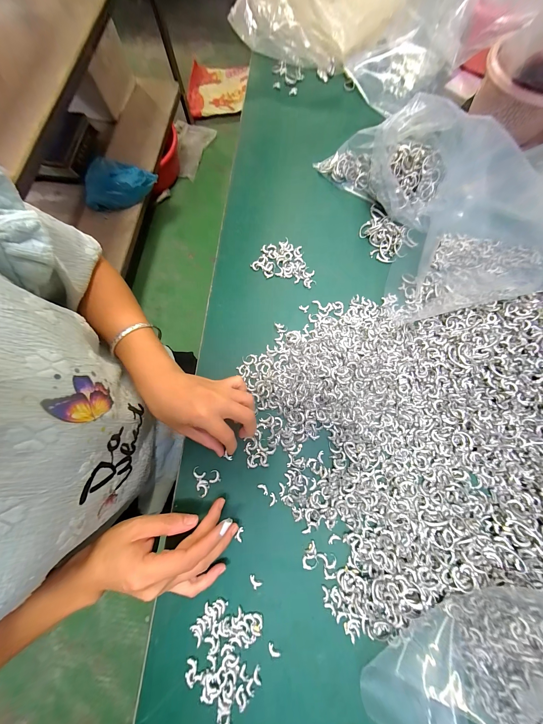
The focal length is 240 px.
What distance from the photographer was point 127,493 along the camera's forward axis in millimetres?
257

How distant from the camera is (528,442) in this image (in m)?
0.29

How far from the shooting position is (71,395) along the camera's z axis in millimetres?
176

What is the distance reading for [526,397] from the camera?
11.06 inches

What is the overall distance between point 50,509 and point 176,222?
1397mm

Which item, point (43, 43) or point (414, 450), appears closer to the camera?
point (414, 450)

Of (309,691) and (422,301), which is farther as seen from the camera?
(422,301)

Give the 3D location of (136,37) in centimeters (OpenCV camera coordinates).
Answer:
(-87.1, -210.2, 154.8)

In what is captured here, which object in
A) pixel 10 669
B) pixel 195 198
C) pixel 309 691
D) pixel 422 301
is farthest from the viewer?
pixel 195 198

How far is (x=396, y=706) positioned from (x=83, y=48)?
5.097 ft

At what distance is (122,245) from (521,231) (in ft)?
4.00

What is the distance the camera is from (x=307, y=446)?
29.3 centimetres

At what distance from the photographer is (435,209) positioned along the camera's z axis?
0.35m

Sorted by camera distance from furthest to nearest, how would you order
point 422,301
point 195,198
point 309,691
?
point 195,198 > point 422,301 > point 309,691

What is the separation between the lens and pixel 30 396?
0.16 m

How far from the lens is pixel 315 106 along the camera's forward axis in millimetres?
432

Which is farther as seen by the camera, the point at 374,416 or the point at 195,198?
the point at 195,198

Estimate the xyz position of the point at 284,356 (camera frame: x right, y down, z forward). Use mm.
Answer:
(18, -8, 318)

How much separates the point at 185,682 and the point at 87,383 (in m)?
0.31

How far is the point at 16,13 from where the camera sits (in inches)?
31.45

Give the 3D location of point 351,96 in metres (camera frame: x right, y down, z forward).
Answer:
(0.148, -0.487, 0.440)

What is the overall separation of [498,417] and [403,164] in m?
0.37

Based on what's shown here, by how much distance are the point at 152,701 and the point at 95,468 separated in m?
0.24
